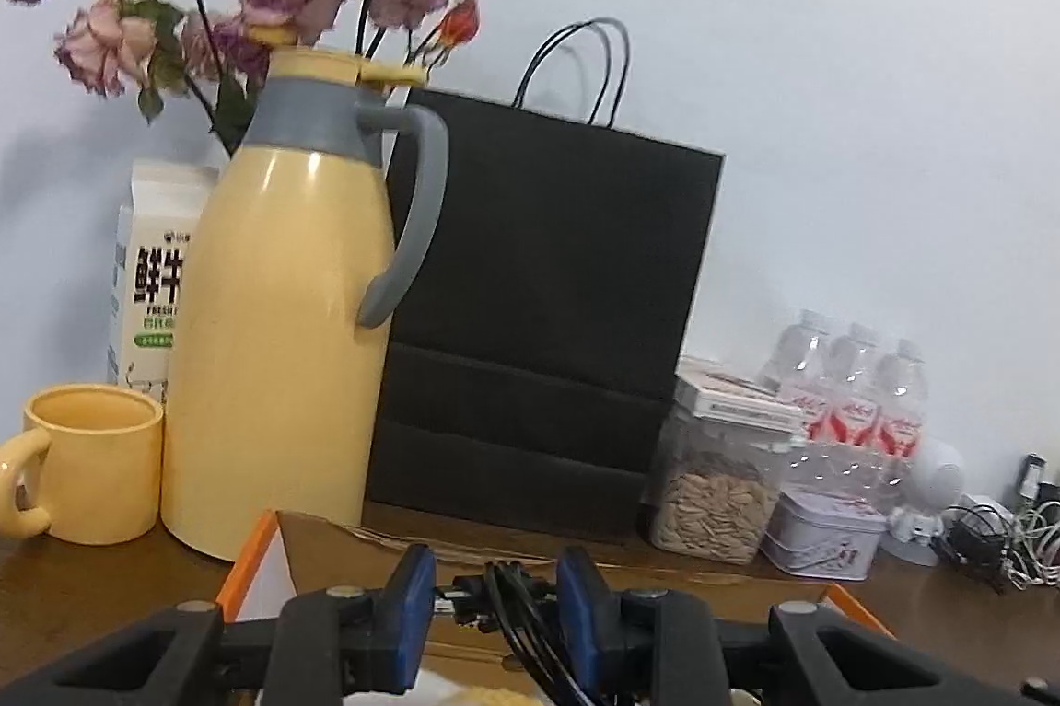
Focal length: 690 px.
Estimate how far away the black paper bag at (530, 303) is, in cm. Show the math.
True span ≈ 32.0 cm
Edges: (487, 521), (567, 120)
Apparent span = sqrt((567 - 487)^2 + (521 - 120)^2) = 409 px
Depth = focal length * true span / apparent span = 690 * 32.0 / 409 = 54.0 cm
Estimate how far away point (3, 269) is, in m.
0.590
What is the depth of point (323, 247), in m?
0.365
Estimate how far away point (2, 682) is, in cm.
23.0
